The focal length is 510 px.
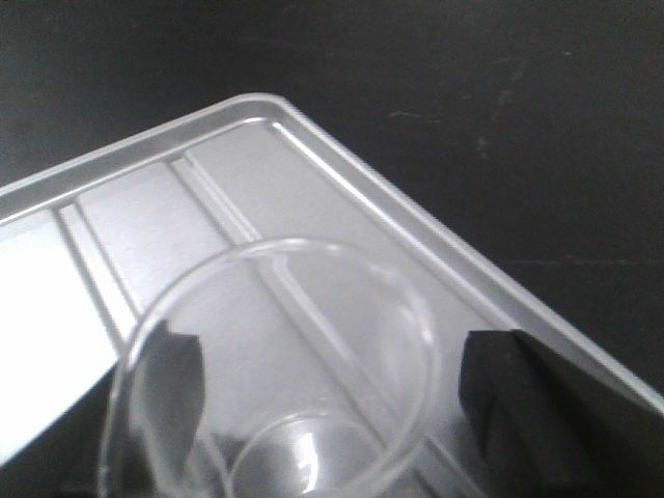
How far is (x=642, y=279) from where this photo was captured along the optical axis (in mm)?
162

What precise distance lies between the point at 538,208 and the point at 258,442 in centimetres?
12.5

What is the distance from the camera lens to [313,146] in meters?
0.204

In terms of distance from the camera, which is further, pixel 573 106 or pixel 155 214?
pixel 573 106

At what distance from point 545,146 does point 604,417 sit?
0.516 ft

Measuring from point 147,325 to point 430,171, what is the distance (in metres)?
0.118

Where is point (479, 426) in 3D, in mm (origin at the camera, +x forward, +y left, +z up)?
(97, -28, -37)

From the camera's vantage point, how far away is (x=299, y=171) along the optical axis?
0.195m

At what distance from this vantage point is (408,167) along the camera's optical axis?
20.3 cm

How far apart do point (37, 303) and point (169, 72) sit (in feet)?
0.483

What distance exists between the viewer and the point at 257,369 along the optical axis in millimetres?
137

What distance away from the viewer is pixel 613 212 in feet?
0.600

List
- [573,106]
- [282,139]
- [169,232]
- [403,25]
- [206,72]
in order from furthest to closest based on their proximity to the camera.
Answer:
[403,25]
[206,72]
[573,106]
[282,139]
[169,232]

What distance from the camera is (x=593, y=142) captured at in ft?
0.693

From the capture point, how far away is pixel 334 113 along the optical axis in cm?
23.2

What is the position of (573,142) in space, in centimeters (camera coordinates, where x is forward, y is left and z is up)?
(21.2, -9.9, 3.7)

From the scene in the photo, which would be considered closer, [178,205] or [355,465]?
[355,465]

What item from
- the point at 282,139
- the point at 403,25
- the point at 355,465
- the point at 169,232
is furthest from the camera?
the point at 403,25

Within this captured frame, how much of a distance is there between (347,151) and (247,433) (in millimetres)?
114

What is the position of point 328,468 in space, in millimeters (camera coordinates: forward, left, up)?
(122, 1, -56)

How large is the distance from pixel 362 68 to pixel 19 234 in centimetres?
16.9

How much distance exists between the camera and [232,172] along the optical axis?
0.197m

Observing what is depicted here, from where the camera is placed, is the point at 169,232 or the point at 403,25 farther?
the point at 403,25
